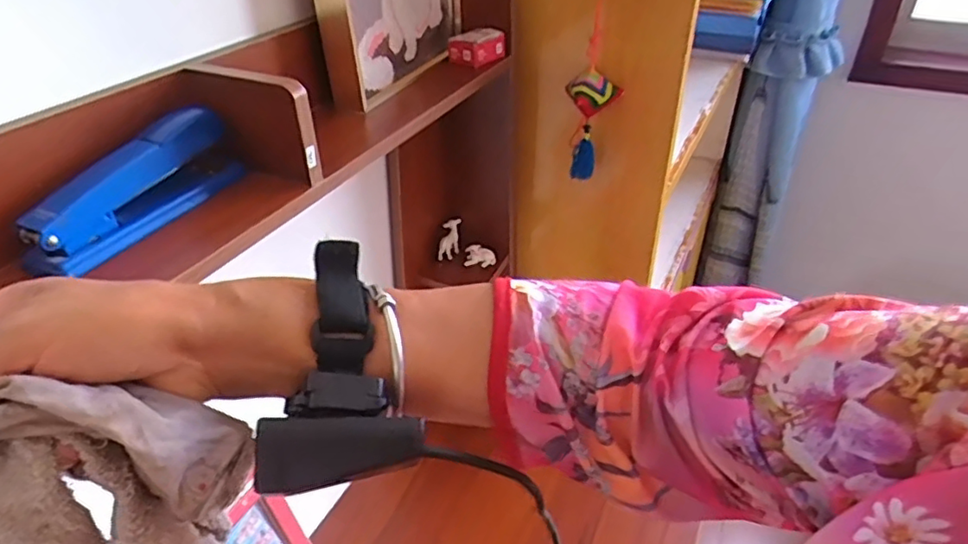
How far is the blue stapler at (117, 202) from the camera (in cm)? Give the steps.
Edge pixels: (23, 262), (223, 132)
Real size ≈ 15.8 cm
Apparent size = √((223 − 23)² + (262 − 132)²) = 239 px
Focal length ≈ 600 px
Distance from the camera = focal length × real size / apparent size = 600 × 15.8 / 239 = 39.7 cm
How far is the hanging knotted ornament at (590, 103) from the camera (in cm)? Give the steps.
Edge pixels: (606, 77), (570, 177)
Real size ≈ 13.0 cm
Apparent size = √((606 − 570)² + (177 − 77)²) = 106 px
Distance from the camera = focal length × real size / apparent size = 600 × 13.0 / 106 = 73.6 cm
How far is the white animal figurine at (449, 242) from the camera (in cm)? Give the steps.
Edge pixels: (451, 218), (448, 260)
Real size ≈ 6.0 cm
Apparent size = √((451 − 448)² + (260 − 218)²) = 42 px
Distance from the camera = focal length × real size / apparent size = 600 × 6.0 / 42 = 85.7 cm
